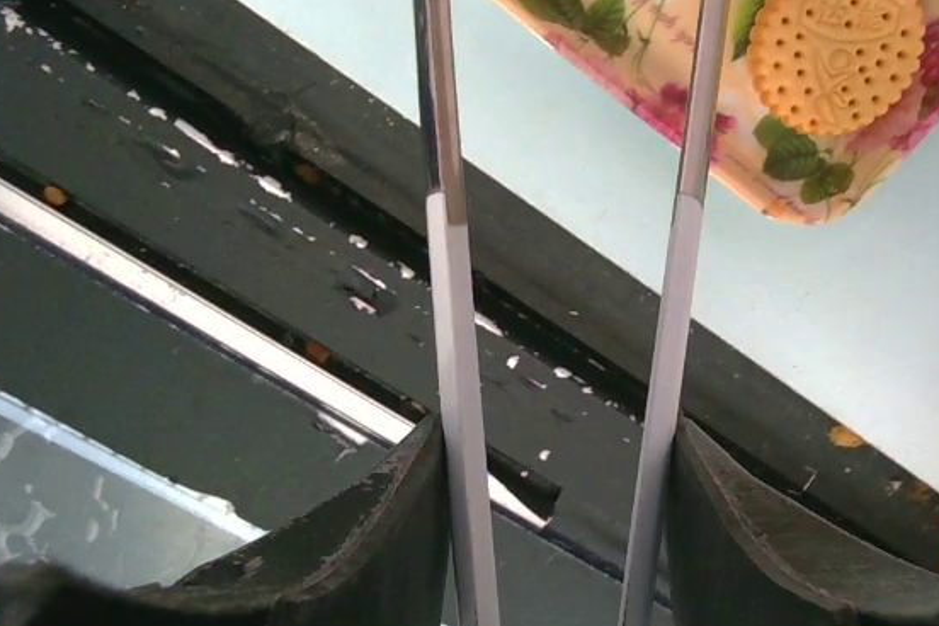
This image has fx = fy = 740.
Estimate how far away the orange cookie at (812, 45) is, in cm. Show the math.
Physical span ≈ 4.8 cm
Edges: (749, 45), (922, 45)
Apparent span = 922 - 749 = 173 px
Depth = focal length * physical span / apparent span = 740 * 4.8 / 173 = 20.5 cm
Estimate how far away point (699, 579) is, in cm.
11.0
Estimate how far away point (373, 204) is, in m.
0.24
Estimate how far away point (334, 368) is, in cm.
25.6
